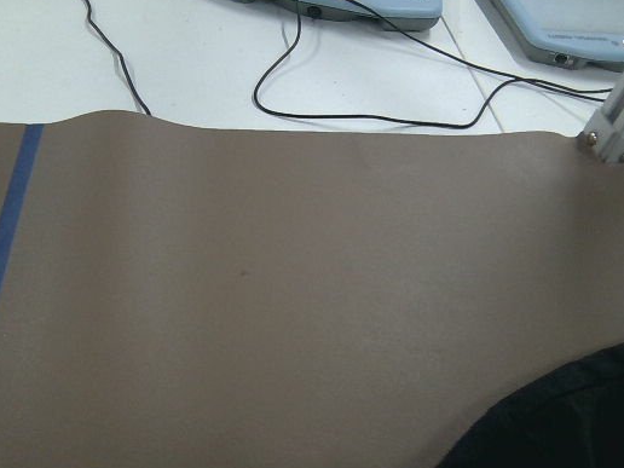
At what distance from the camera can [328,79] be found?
61.4cm

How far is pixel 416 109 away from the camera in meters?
0.601

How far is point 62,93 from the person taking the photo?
534mm

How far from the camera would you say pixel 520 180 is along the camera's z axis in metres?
0.373

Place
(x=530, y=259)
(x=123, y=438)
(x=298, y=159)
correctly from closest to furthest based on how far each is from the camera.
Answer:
(x=123, y=438) → (x=530, y=259) → (x=298, y=159)

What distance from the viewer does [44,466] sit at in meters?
0.214

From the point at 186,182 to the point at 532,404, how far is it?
0.711 ft

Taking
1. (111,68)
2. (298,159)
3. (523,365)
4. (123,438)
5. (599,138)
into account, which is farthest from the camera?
(111,68)

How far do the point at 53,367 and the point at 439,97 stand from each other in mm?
501

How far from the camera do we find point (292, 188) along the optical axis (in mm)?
337

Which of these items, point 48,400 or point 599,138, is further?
point 599,138

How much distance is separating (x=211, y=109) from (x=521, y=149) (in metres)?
0.296

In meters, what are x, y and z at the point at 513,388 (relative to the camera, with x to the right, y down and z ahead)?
(0.097, 0.074, 0.269)

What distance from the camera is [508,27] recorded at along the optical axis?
74.4 cm

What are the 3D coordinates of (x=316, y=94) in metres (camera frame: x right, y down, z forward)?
(0.004, -0.145, 0.593)

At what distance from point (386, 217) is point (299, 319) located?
3.61 inches

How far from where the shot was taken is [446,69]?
659 millimetres

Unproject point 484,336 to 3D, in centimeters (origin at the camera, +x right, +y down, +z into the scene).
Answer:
(8.8, 5.2, 28.6)

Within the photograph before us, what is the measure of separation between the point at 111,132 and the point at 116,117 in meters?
0.013

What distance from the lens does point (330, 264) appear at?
30.2 cm

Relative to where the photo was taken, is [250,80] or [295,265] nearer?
[295,265]

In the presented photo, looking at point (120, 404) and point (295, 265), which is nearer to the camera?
point (120, 404)

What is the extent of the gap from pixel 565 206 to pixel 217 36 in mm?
433
